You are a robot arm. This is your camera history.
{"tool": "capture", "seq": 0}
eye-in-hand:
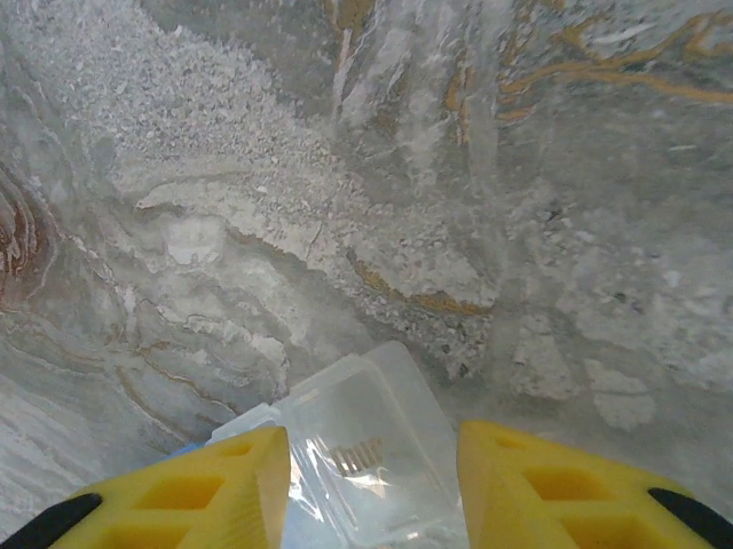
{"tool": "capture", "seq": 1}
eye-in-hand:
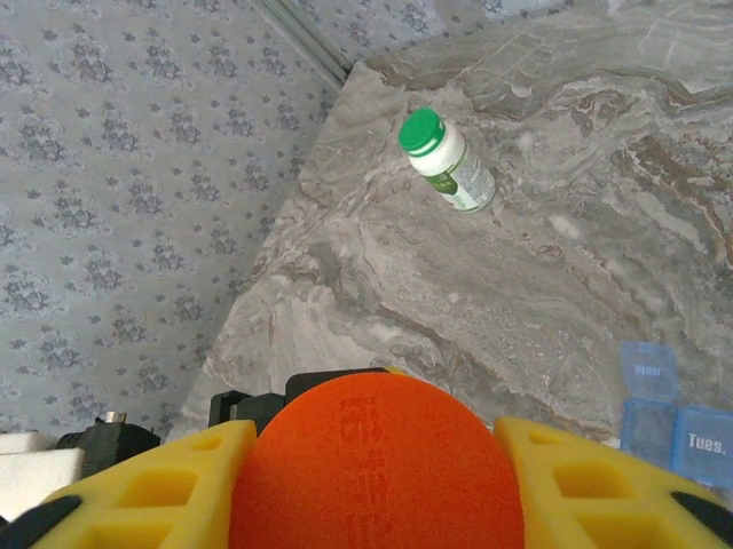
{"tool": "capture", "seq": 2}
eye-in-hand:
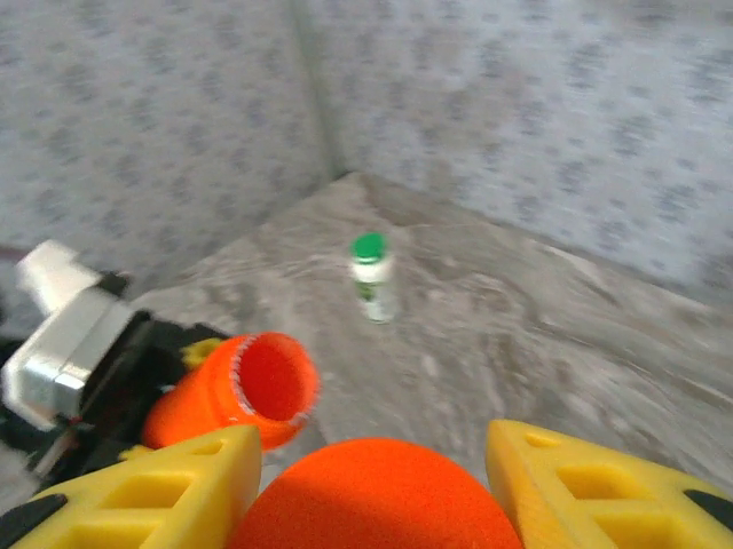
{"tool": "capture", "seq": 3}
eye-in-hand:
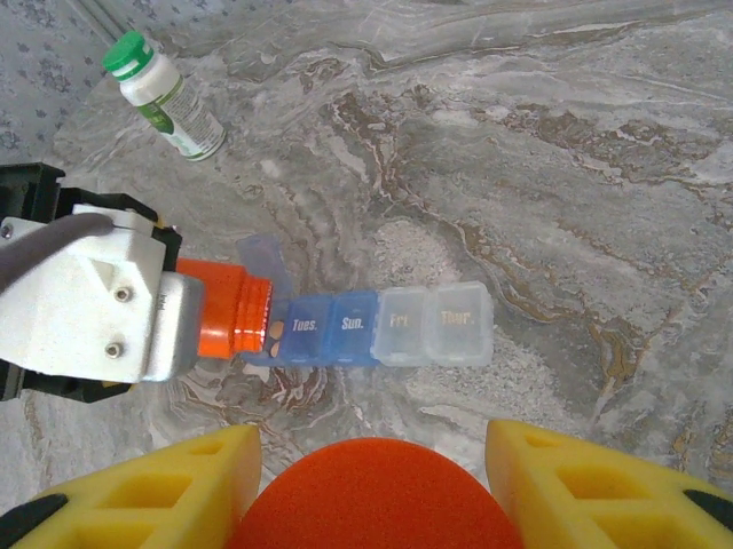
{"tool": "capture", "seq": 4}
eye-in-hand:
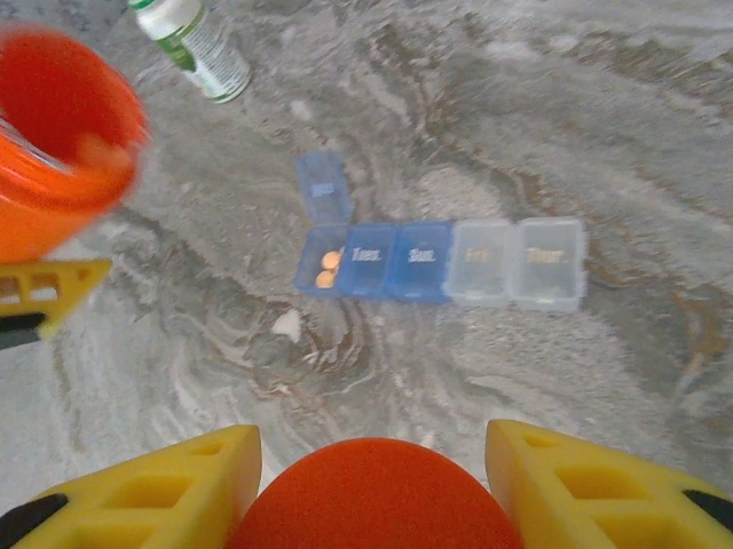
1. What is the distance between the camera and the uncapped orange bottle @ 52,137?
12.4 centimeters
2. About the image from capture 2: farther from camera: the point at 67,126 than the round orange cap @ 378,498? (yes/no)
Yes
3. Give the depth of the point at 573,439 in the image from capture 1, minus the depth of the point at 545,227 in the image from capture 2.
-53.7 centimeters
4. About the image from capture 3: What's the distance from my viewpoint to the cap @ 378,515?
6.7 centimeters
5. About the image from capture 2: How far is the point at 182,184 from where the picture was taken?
74.0 centimeters
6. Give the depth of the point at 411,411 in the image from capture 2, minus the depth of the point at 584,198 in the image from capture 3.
20.3 centimeters
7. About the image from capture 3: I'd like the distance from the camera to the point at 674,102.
25.9 centimeters
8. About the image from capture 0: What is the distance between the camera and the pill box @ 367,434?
12.3 centimeters
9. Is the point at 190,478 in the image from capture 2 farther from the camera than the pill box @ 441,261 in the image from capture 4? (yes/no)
No
